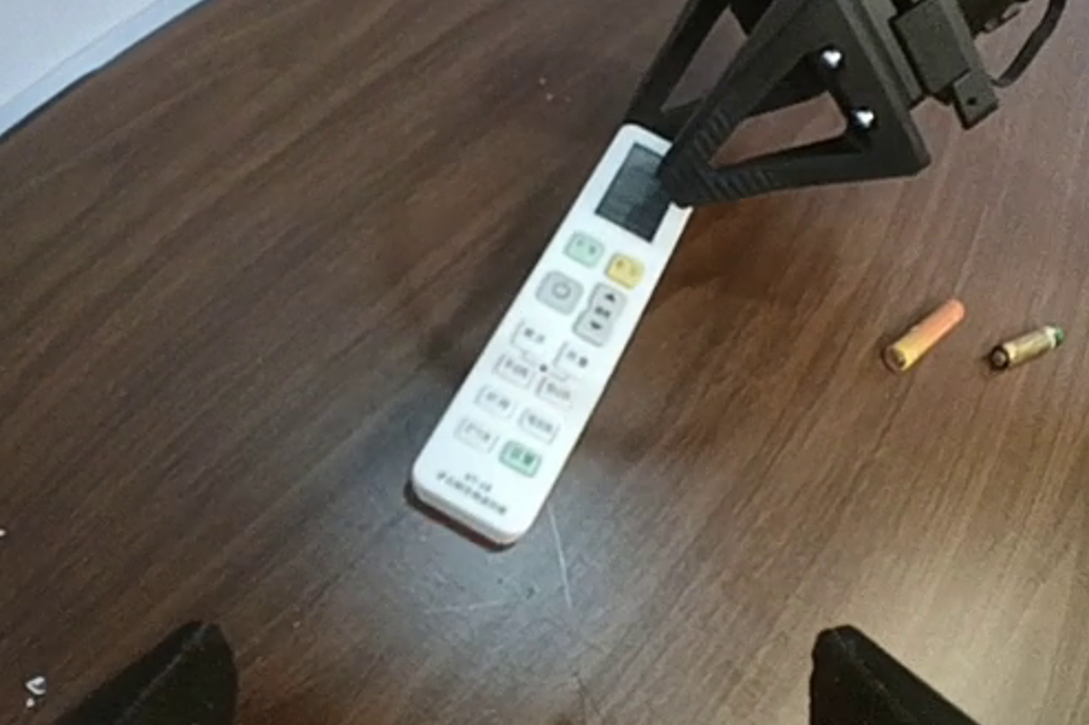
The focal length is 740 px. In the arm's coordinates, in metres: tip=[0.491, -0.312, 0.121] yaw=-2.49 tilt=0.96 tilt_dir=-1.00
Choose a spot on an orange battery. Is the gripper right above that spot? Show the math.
Orange battery: at (942, 322)
Spot straight below the gripper: (472, 680)
Error right in the picture ≈ 0.175 m
Error up in the picture ≈ 0.118 m
Picture right, in the arm's axes = (cos(yaw), sin(yaw)) = (cos(-2.49), sin(-2.49)) = (-0.795, -0.606)
Picture up, in the arm's axes = (-sin(yaw), cos(yaw)) = (0.606, -0.795)
Move = error right · picture right + error up · picture up = 0.175 · (-0.795, -0.606) + 0.118 · (0.606, -0.795) = (-0.068, -0.200) m
Goal = tip + move = (0.491, -0.312) + (-0.068, -0.200) = (0.423, -0.512) m
Length of the move = √((-0.068)² + (-0.200)²) = 0.211 m
Lined up (within 0.02 m)? 0.211 ≥ 0.02, so no
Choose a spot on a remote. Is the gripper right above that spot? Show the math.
Remote: at (490, 461)
Spot straight below the gripper: (472, 680)
Error right in the picture ≈ 0.002 m
Error up in the picture ≈ 0.059 m
Picture right, in the arm's axes = (cos(yaw), sin(yaw)) = (cos(-2.49), sin(-2.49)) = (-0.795, -0.606)
Picture up, in the arm's axes = (-sin(yaw), cos(yaw)) = (0.606, -0.795)
Move = error right · picture right + error up · picture up = 0.002 · (-0.795, -0.606) + 0.059 · (0.606, -0.795) = (0.034, -0.048) m
Goal = tip + move = (0.491, -0.312) + (0.034, -0.048) = (0.525, -0.360) m
Length of the move = √(0.034² + (-0.048)²) = 0.059 m
Lined up (within 0.02 m)? 0.059 ≥ 0.02, so no
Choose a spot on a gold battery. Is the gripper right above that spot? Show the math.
Gold battery: at (1046, 340)
Spot straight below the gripper: (472, 680)
Error right in the picture ≈ 0.237 m
Error up in the picture ≈ 0.114 m
Picture right, in the arm's axes = (cos(yaw), sin(yaw)) = (cos(-2.49), sin(-2.49)) = (-0.795, -0.606)
Picture up, in the arm's axes = (-sin(yaw), cos(yaw)) = (0.606, -0.795)
Move = error right · picture right + error up · picture up = 0.237 · (-0.795, -0.606) + 0.114 · (0.606, -0.795) = (-0.119, -0.234) m
Goal = tip + move = (0.491, -0.312) + (-0.119, -0.234) = (0.372, -0.546) m
Length of the move = √((-0.119)² + (-0.234)²) = 0.263 m
Lined up (within 0.02 m)? 0.263 ≥ 0.02, so no
